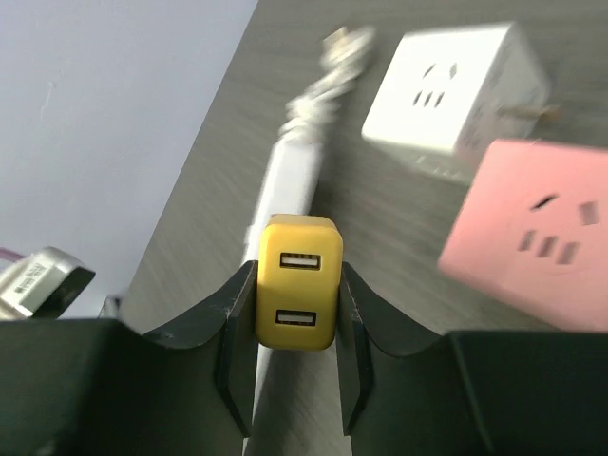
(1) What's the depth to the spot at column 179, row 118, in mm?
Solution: Depth: 548 mm.
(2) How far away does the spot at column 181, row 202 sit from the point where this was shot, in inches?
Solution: 19.6 in, roughly.
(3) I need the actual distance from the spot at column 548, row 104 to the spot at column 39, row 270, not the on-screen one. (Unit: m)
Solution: Looks like 0.301 m.
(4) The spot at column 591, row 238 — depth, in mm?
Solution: 112 mm or so.
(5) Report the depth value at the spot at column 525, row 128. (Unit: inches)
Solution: 7.3 in.
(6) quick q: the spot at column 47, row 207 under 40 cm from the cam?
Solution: no
